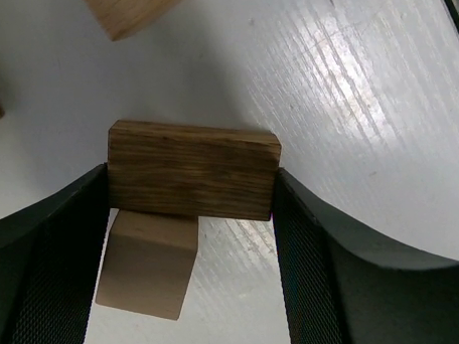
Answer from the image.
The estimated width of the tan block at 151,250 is 1 in.
